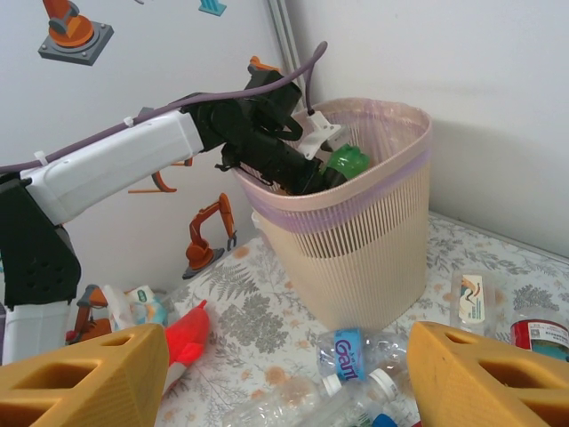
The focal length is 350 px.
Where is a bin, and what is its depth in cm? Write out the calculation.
Position in the image: (373, 258)
Opposite edges: (255, 210), (427, 216)
Span in pixels = √((427 - 255)² + (216 - 210)²) = 172 px
Real span ≈ 23.7 cm
Distance from the camera = focal length × real span / span in pixels = 350 × 23.7 / 172 = 48.2 cm
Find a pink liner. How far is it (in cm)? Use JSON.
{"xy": [356, 210], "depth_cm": 39.9}
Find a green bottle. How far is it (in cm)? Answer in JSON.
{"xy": [347, 161], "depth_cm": 53.4}
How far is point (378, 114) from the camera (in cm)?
54.3
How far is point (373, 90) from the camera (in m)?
0.76
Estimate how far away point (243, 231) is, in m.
0.93
